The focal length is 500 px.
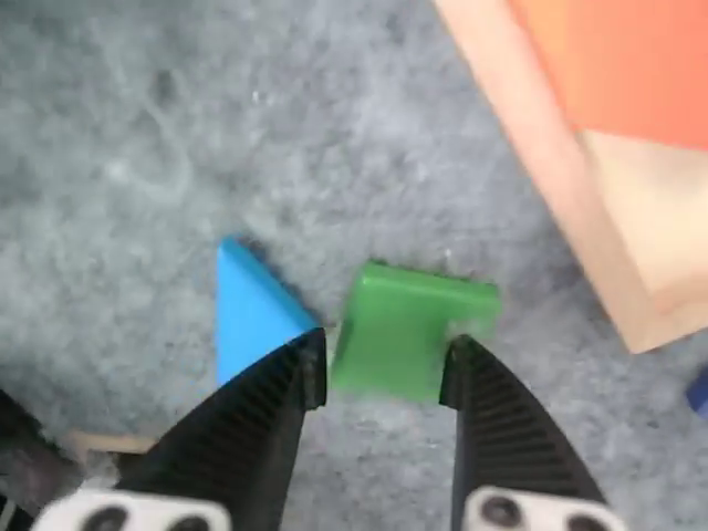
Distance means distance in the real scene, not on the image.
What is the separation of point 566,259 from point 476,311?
2.5 cm

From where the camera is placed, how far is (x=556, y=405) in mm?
146

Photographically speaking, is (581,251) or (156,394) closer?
(581,251)

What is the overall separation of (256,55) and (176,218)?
1.71 inches

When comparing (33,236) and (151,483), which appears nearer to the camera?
(151,483)

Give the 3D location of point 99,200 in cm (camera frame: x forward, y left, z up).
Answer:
(12.0, 5.9, 1.4)

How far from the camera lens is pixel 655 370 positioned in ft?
0.451

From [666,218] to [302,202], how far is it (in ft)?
0.267

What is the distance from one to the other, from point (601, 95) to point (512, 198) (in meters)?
0.028

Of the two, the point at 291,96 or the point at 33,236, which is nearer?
the point at 291,96

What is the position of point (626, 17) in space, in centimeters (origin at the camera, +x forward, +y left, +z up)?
(8.7, -4.8, 4.2)

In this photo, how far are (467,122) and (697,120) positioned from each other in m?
0.043

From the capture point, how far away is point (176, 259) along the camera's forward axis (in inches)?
5.01

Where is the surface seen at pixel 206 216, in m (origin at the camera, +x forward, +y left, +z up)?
(0.120, 0.034, 0.010)

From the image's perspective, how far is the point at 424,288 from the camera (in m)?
0.119

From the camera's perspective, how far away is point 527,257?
0.122m

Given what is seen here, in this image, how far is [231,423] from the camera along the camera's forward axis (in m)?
0.094

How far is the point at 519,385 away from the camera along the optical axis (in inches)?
4.10

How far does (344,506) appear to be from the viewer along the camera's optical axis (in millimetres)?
177

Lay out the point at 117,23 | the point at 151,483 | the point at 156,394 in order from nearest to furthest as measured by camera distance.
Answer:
the point at 151,483, the point at 117,23, the point at 156,394

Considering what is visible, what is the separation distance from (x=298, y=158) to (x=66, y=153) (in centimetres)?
5.3

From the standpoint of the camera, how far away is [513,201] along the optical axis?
11.4 centimetres

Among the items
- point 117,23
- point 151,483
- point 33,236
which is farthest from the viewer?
point 33,236
